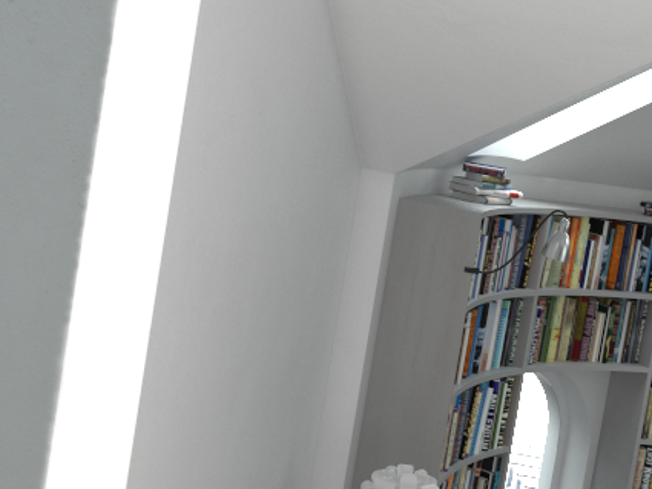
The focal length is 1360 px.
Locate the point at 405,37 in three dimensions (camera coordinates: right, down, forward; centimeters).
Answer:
(24, -62, 407)

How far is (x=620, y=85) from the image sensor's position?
617 cm

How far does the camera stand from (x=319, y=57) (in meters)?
3.98

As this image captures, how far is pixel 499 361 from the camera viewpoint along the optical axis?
633 centimetres

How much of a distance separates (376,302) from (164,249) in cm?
274

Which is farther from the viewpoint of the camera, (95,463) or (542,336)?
(542,336)

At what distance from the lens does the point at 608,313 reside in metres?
6.83

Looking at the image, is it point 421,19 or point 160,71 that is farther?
point 421,19

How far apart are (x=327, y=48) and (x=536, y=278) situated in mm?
2594

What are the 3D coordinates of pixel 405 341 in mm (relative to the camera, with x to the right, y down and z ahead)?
(329, 394, 5581)

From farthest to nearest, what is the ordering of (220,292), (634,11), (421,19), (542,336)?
(542,336)
(421,19)
(634,11)
(220,292)

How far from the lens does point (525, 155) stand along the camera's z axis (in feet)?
21.2

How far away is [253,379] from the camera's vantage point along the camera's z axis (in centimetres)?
388

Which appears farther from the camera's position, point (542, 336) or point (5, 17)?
point (542, 336)

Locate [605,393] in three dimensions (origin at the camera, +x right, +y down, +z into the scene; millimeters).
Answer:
(1505, 804, 7263)

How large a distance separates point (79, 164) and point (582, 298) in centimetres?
440

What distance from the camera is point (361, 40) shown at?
417 centimetres

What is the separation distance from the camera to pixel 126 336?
9.01 feet

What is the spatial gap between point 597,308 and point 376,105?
2.70 meters

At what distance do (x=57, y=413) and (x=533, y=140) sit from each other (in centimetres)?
404

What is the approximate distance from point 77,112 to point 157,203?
0.24m

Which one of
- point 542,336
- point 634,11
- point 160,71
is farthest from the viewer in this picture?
point 542,336

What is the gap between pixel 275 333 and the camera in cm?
408
